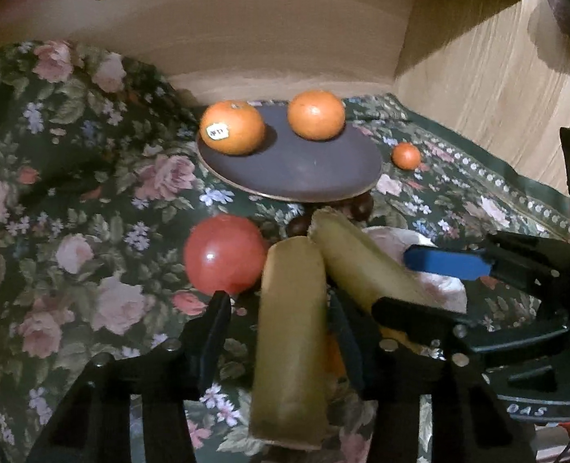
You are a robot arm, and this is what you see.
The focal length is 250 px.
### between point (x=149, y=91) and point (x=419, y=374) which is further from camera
point (x=149, y=91)

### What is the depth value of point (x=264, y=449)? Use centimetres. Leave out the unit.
8.8

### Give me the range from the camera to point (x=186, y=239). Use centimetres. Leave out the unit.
17.2

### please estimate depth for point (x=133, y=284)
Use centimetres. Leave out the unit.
14.0

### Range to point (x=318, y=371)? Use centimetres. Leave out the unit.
9.2

